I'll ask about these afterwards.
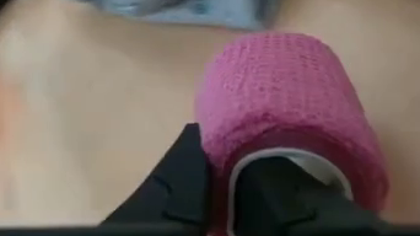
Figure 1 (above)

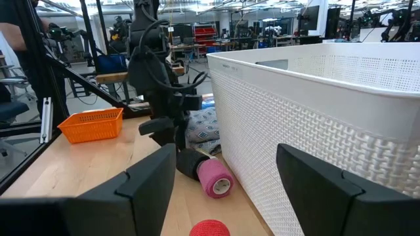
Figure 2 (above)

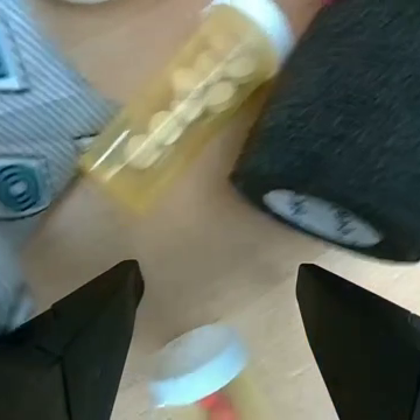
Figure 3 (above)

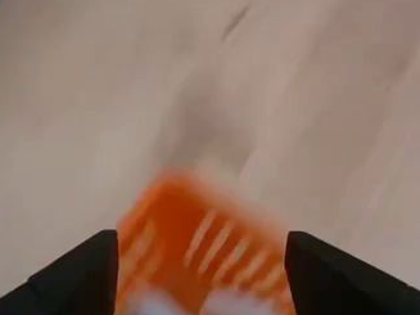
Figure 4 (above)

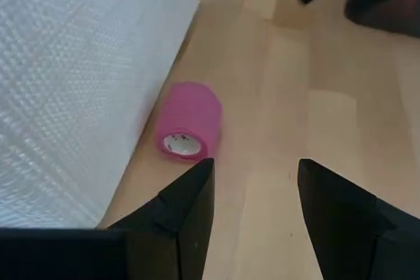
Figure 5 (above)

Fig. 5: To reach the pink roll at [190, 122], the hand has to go left.
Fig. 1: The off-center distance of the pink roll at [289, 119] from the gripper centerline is 1.0 centimetres to the right.
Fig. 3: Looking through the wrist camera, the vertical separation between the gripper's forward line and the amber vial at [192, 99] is 5.0 centimetres up.
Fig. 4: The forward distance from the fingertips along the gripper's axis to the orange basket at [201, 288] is 6.1 centimetres.
